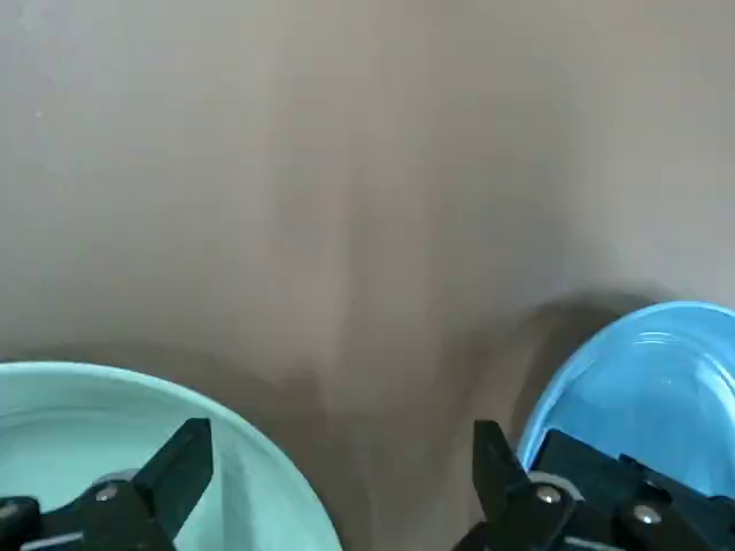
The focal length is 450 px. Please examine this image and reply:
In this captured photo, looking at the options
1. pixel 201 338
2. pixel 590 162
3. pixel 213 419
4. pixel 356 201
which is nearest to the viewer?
pixel 213 419

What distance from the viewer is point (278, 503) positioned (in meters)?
0.163

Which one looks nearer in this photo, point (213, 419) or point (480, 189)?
point (213, 419)

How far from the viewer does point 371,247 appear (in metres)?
0.189

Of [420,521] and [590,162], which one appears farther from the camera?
[590,162]

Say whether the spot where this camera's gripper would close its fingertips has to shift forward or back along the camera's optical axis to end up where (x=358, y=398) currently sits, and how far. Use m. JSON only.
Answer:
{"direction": "forward", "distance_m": 0.028}

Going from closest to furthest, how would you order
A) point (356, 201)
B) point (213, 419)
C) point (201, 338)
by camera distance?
1. point (213, 419)
2. point (201, 338)
3. point (356, 201)

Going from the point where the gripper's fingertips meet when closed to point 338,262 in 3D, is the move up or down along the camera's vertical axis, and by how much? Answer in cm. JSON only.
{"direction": "up", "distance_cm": 5.9}

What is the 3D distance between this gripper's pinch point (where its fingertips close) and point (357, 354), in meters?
0.036

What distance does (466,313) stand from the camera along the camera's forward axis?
0.201 metres

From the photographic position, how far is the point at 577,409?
0.209 metres

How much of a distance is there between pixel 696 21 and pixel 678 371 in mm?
200

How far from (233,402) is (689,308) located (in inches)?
8.02

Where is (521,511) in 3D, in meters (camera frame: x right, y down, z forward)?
(0.031, 0.046, 0.089)

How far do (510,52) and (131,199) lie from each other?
0.603ft

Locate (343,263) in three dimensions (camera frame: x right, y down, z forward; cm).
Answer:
(-1.1, -0.8, 18.5)

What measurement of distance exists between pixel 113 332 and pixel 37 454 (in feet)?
0.145

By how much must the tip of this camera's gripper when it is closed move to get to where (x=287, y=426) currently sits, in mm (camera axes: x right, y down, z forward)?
(-24, 6, 19)

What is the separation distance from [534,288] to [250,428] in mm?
143

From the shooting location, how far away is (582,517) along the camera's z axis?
9.3 cm

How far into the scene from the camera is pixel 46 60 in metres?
0.157

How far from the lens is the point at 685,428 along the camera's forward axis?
0.224 m

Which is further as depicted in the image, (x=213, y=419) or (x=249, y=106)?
(x=249, y=106)

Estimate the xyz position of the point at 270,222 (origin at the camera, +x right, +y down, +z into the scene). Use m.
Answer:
(-0.039, -0.024, 0.177)

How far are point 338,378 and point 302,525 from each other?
0.055m

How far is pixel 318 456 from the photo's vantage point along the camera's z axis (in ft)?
0.584

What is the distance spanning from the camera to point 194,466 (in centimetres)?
12.6
